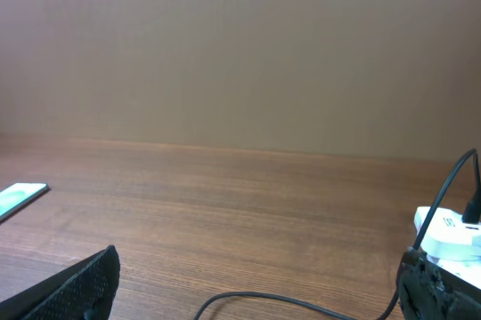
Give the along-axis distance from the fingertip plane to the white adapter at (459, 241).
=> ~16 cm
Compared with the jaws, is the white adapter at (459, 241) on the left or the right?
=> Right
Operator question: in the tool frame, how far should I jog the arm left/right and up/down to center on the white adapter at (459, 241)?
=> Right: 21 cm; down: 13 cm
